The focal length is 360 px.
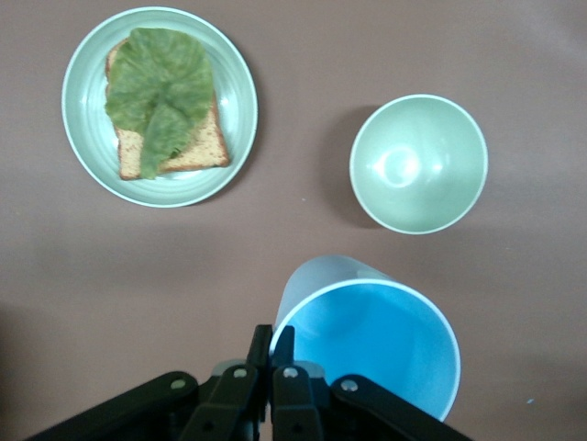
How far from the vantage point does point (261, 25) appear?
1.224 feet

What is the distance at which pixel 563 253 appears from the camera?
0.41m

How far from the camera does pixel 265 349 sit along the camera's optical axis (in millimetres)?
138

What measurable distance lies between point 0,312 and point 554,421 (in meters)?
0.69

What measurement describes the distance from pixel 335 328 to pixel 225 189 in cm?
22.8

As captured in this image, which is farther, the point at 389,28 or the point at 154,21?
the point at 389,28

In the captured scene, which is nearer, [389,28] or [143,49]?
[143,49]

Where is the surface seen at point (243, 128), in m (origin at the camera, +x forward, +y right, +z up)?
(0.380, -0.057, 0.103)

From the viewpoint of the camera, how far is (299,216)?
0.40 metres

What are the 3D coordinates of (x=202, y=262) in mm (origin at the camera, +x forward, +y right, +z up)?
(408, -108, -43)

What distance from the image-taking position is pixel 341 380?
0.368ft

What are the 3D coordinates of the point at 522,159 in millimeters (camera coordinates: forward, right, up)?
(398, 255, 73)

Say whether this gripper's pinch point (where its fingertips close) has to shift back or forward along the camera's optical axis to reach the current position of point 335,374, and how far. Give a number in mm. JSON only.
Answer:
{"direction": "forward", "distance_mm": 34}

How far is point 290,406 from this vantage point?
0.308ft

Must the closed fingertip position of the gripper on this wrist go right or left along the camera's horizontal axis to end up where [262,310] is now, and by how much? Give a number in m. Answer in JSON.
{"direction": "left", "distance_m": 0.029}

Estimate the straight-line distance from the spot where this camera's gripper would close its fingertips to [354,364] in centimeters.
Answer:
5.8

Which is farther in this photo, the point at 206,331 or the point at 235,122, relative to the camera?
the point at 206,331

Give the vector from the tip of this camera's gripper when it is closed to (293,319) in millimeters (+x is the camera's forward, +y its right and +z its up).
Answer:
(58, 9, 3)

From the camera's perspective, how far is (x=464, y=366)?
0.43 metres

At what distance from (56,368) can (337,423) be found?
1.478 ft

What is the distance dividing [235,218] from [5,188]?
0.26 m

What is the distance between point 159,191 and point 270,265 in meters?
0.15

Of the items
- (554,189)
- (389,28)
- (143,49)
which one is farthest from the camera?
(554,189)

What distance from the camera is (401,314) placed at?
0.613 ft

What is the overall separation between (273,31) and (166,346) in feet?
1.24

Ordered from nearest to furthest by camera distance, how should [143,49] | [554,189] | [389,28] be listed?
[143,49]
[389,28]
[554,189]

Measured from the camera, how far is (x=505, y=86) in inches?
15.20
